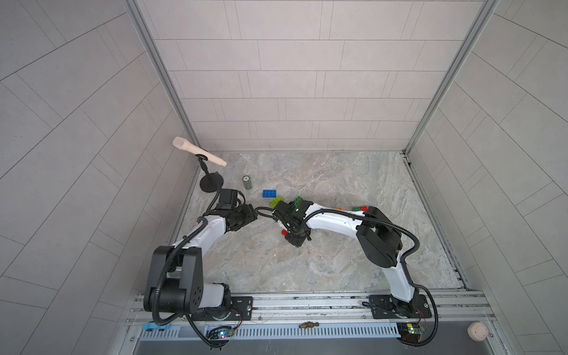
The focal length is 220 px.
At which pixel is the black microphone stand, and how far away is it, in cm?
(211, 182), 105.9 cm
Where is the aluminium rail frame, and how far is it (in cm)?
(337, 316), 72.8 cm
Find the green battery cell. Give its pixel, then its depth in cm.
(246, 180), 101.2 cm
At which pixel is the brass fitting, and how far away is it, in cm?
(309, 324), 69.7 cm
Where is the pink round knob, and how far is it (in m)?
(477, 331), 0.674 m
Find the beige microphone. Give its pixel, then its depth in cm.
(180, 142), 84.4 cm
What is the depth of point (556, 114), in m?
0.556
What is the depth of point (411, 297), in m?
0.617
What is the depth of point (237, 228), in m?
0.809
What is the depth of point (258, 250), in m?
0.864
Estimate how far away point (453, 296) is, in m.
0.775
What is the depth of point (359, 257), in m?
0.853
